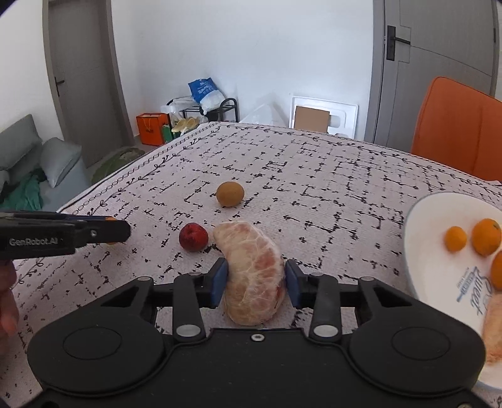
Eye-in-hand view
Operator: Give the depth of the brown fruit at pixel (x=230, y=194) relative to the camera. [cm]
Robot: 22.8 centimeters
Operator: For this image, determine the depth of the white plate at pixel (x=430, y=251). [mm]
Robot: 162 millimeters
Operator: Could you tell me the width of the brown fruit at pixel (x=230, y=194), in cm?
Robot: 2.9 centimeters
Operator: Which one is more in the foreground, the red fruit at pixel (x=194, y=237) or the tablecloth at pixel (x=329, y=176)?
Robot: The red fruit
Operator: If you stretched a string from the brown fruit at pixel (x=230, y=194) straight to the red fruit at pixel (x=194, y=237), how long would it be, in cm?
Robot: 6.3 centimeters
